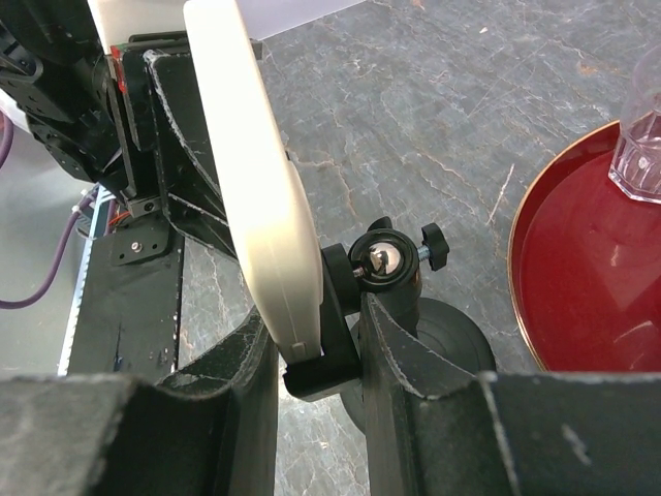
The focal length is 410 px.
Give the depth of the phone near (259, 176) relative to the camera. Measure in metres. 0.09 metres
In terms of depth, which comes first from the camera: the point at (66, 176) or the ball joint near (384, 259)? the ball joint near (384, 259)
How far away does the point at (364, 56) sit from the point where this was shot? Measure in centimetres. 50 centimetres
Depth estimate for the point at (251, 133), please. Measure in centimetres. 9 centimetres
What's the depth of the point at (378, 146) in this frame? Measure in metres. 0.42 metres
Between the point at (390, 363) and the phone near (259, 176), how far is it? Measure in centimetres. 5 centimetres
